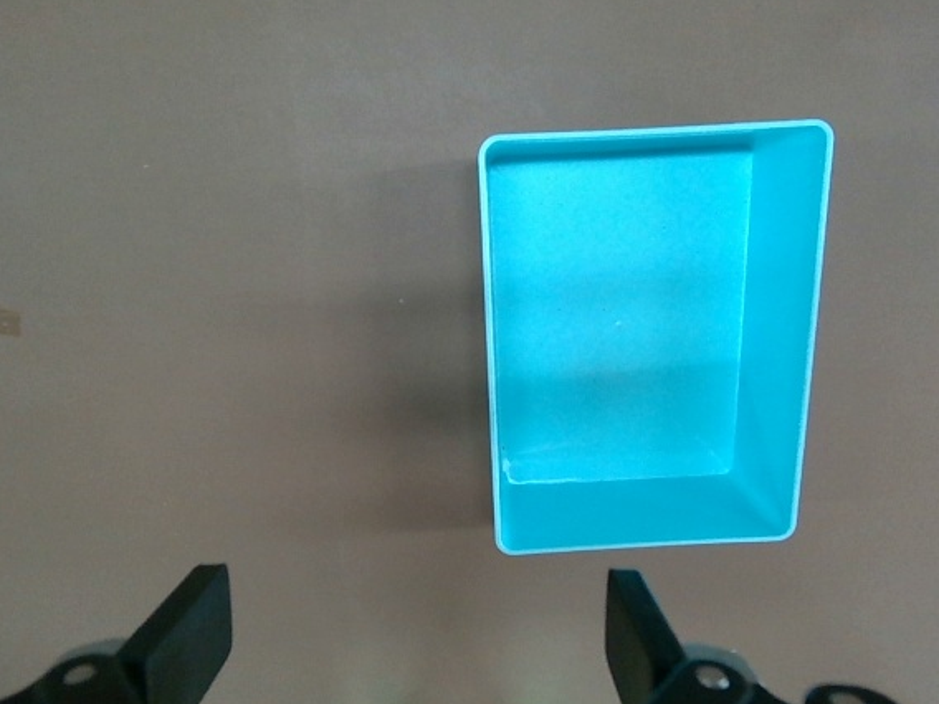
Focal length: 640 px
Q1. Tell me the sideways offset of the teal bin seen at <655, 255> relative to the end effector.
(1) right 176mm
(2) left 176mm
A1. (1) right 176mm

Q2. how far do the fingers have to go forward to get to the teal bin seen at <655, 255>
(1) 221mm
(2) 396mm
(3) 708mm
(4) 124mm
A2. (2) 396mm

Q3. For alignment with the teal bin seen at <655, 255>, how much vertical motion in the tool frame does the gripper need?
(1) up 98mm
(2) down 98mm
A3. (1) up 98mm

